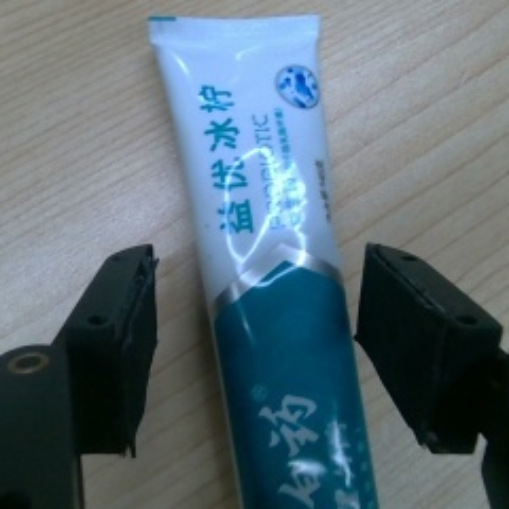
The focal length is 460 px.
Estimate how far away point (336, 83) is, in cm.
13.0
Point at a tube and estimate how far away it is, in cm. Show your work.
Position in the image: (270, 264)
Edge pixels: (201, 270), (338, 253)
Span in pixels = sqrt((338 - 201)^2 + (270 - 253)^2) = 138 px
True span: about 3.3 cm
Depth = focal length * true span / span in pixels = 460 * 3.3 / 138 = 11.0 cm
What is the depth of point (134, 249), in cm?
9.5
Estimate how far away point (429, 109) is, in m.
0.130
